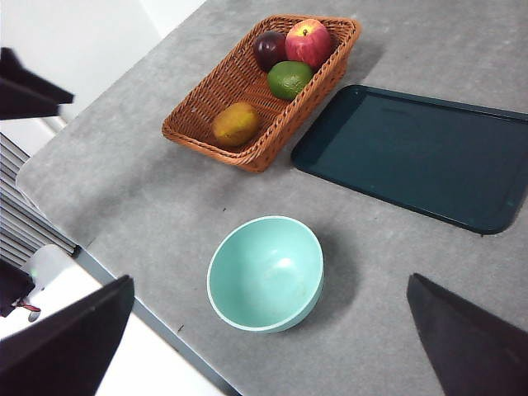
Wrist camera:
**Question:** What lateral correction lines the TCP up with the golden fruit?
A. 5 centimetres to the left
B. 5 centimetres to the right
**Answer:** A. 5 centimetres to the left

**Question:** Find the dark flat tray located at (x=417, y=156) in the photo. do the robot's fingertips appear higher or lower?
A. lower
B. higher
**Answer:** A. lower

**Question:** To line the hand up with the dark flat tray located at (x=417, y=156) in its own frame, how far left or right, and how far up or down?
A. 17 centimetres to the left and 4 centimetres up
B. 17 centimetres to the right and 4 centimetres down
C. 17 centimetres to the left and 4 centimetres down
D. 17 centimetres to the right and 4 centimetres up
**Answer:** B. 17 centimetres to the right and 4 centimetres down

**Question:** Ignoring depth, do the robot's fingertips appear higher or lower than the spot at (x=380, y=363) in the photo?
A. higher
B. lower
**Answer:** A. higher

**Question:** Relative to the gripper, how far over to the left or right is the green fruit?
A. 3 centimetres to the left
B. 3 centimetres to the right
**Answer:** B. 3 centimetres to the right

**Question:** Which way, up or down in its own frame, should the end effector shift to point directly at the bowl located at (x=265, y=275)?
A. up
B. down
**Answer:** B. down

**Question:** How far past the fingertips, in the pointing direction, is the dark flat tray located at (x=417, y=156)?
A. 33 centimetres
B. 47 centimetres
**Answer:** A. 33 centimetres

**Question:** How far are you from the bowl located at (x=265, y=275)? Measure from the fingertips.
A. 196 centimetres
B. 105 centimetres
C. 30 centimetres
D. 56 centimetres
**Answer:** C. 30 centimetres

